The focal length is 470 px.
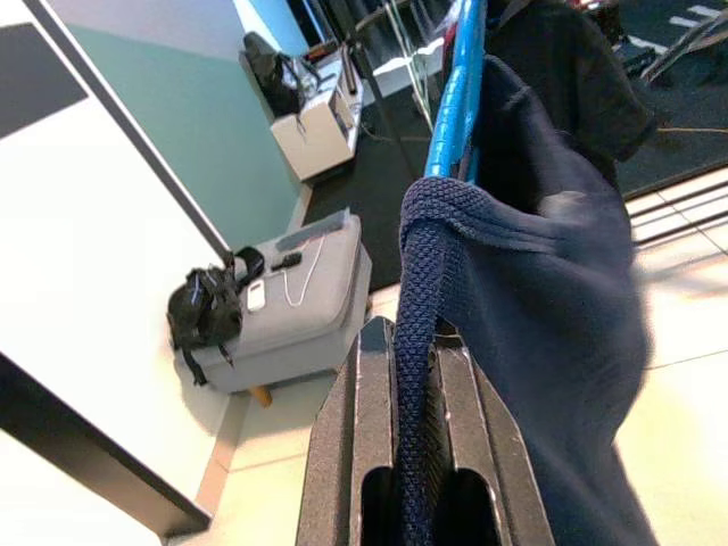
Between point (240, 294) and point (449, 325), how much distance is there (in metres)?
1.20

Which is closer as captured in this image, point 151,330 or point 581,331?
point 581,331

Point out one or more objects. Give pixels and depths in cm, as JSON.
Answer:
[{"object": "ribbed hem", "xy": [420, 342], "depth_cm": 8.3}]

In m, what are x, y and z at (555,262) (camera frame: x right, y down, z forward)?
(0.049, -0.002, 0.119)

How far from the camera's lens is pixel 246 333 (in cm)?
111.2

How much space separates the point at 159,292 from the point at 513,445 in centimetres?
128.2

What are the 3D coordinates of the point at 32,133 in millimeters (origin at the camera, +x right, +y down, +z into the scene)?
(-773, -319, 1048)

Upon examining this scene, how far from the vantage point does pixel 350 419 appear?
7.3 centimetres

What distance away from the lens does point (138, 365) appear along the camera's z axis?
1071 mm

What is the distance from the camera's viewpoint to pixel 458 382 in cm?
7.6

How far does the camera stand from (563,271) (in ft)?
0.40

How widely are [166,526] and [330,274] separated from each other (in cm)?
70.7

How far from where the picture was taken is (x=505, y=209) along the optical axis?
0.10m

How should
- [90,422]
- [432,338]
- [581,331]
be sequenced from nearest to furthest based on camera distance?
[432,338], [581,331], [90,422]

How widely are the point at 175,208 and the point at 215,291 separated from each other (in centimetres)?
41.9

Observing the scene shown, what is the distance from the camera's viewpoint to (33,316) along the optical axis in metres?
0.91

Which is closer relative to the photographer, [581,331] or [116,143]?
[581,331]

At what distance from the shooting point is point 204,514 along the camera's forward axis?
42.22 inches
